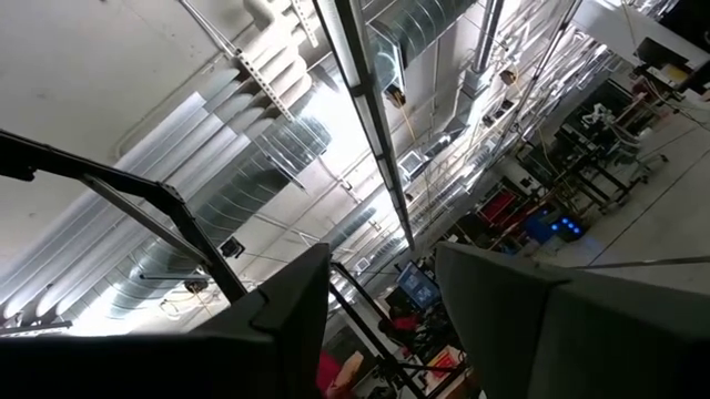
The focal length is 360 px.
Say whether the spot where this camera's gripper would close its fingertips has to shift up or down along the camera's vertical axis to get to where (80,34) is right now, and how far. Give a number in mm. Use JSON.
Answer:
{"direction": "up", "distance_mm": 760}

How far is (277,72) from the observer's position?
207.3 cm

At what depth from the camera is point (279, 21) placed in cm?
191.5

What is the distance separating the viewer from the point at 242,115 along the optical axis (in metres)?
2.18

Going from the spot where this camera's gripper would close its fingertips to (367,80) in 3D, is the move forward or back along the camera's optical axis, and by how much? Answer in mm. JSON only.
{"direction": "forward", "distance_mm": 1987}

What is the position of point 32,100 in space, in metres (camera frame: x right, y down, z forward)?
(-1.503, -0.455, 1.674)

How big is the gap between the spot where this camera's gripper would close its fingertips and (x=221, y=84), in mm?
2026

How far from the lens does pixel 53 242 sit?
6.374 ft

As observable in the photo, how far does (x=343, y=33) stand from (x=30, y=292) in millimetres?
2245

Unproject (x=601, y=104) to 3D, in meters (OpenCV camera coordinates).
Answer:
(3.615, -1.349, 5.198)

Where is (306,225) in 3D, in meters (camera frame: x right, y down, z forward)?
(-0.605, 0.364, 4.669)

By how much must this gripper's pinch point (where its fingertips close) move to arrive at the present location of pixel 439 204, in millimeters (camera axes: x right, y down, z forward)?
(1273, 87, 5255)

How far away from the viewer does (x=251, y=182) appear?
9.327 ft

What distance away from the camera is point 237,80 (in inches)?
77.40

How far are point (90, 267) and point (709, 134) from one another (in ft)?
21.60

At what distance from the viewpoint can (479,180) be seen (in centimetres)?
539.6

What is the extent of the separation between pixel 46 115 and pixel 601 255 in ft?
17.30

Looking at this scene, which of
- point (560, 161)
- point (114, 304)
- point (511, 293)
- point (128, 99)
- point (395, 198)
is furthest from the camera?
point (560, 161)

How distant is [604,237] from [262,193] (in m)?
4.35

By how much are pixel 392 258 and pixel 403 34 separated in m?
3.33

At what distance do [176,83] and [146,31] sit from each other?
34.7 cm

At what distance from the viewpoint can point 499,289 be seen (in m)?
0.07

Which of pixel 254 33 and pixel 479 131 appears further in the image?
pixel 479 131

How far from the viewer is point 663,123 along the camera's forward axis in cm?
502.3

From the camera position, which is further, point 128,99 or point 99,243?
point 99,243

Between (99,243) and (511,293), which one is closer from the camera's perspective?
(511,293)

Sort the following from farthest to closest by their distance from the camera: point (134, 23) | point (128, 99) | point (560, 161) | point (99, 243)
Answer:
point (560, 161), point (99, 243), point (128, 99), point (134, 23)
